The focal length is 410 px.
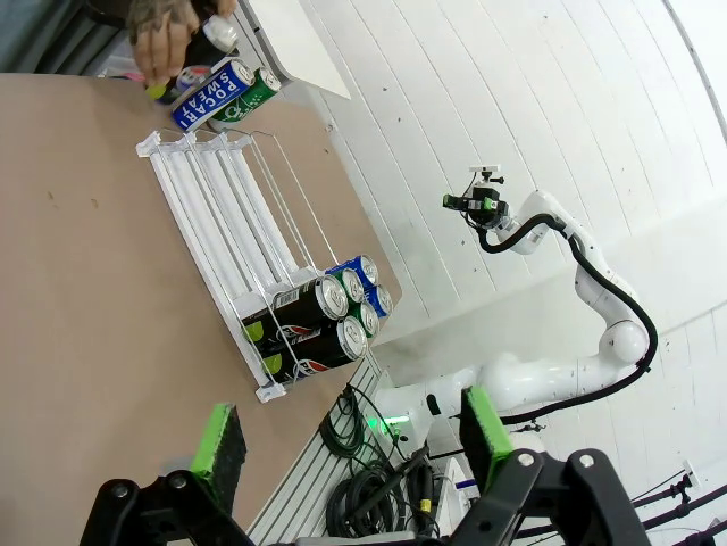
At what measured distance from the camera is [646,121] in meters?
1.582

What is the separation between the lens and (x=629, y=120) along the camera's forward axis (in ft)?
5.292

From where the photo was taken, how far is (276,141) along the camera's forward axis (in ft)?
2.693

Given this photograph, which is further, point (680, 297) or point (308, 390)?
point (680, 297)

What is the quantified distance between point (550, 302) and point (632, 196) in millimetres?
687

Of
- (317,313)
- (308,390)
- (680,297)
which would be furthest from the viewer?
(680,297)

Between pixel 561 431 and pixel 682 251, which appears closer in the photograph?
pixel 682 251

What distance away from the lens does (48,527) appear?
0.217 metres

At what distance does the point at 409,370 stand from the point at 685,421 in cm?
176.1

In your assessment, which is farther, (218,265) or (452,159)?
(452,159)

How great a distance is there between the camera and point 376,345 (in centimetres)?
228.8

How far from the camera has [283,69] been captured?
106.6cm

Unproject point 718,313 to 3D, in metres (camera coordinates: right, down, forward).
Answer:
(1.935, 0.194, 1.626)

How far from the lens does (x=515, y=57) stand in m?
1.721

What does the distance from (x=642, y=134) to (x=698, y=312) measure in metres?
0.980

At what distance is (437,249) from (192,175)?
5.418 feet

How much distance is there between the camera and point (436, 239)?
2063 millimetres

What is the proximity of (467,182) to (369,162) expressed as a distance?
0.513 m

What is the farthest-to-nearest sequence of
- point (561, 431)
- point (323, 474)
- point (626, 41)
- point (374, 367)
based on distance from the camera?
1. point (561, 431)
2. point (626, 41)
3. point (374, 367)
4. point (323, 474)

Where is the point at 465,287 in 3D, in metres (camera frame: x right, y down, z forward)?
(0.528, 0.049, 2.066)

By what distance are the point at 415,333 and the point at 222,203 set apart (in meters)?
1.743

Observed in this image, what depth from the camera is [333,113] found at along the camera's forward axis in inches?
81.97

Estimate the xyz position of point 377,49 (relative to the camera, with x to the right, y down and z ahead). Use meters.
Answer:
(0.082, -1.188, 1.927)
